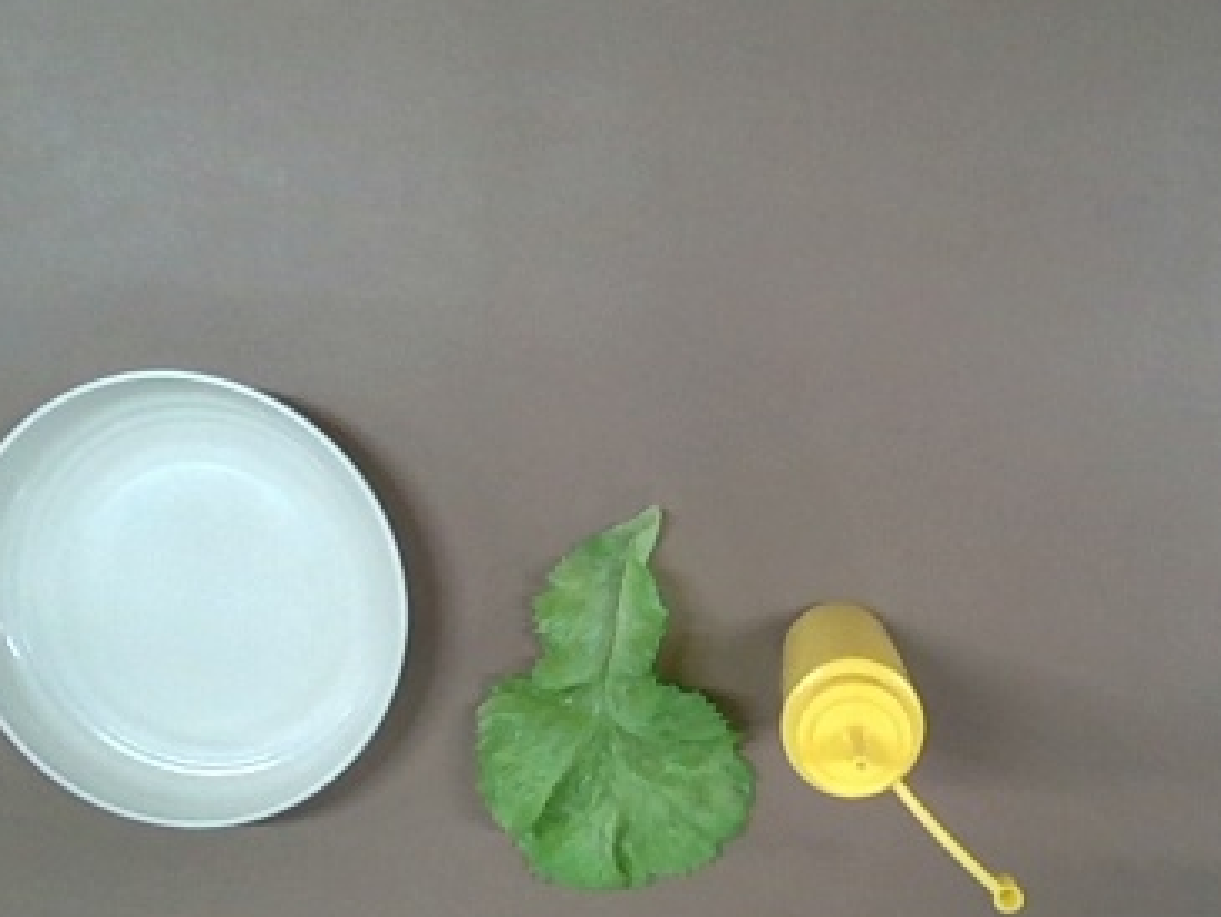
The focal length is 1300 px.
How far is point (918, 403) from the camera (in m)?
0.55
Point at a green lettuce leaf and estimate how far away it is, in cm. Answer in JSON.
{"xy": [613, 771], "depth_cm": 56.8}
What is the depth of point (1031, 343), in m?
0.55
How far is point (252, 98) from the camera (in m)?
0.54
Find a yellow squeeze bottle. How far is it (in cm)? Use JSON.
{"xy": [851, 711], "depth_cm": 42.0}
